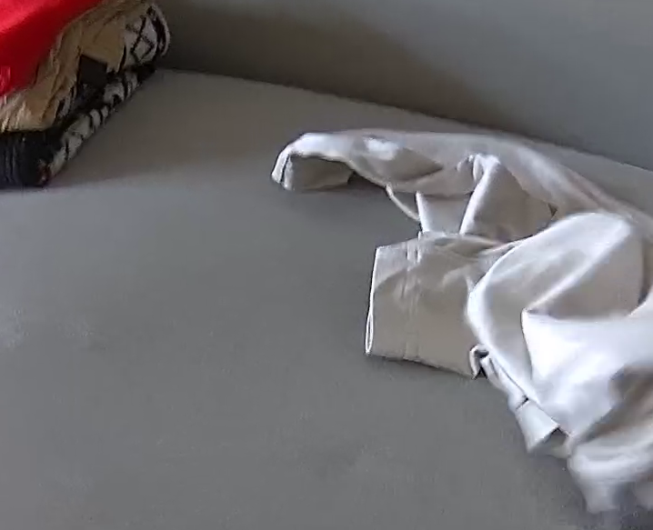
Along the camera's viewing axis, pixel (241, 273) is 36.9cm out.
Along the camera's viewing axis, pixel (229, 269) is 37.1cm out.
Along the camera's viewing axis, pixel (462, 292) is 34.9cm out.
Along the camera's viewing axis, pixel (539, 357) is 27.7cm out.
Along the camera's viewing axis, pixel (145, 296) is 35.1cm out.
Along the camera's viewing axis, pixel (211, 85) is 56.8cm out.
